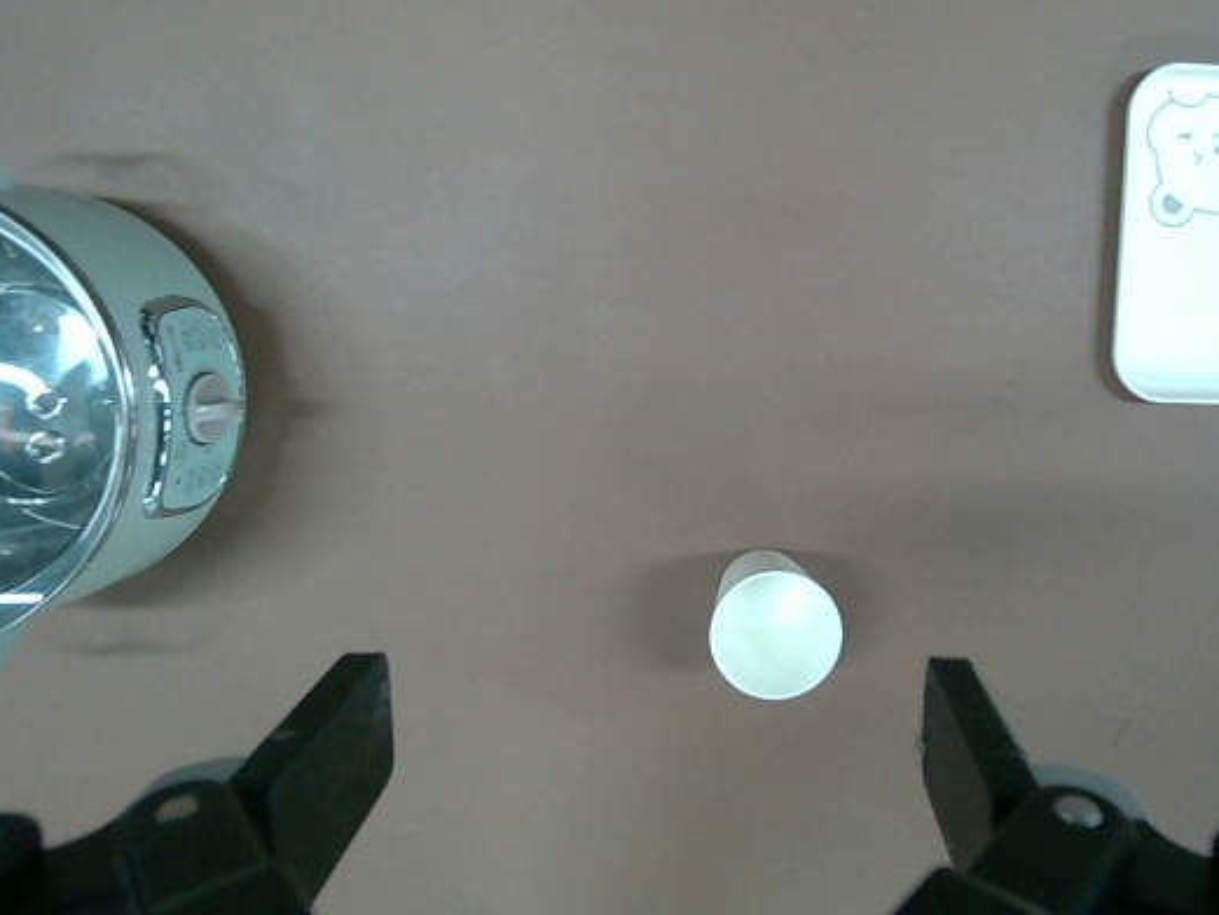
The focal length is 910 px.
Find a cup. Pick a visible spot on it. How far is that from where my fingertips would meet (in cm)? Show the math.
Where the fingertips would meet: at (657, 706), depth ~ 16.4 cm
Cup: at (777, 623), depth ~ 51.3 cm
Ahead = object depth - fingertip depth = 51.3 - 16.4 = 34.9 cm
Right of the fingertips ~ 4.6 cm
Down from the fingertips ~ 8.5 cm
Distance = sqrt(ahead**2 + right**2 + down**2) = sqrt(34.9**2 + 4.6**2 + 8.5**2) = 36.2 cm
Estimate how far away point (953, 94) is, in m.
0.589
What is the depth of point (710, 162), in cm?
58.6
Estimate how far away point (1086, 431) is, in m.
0.607
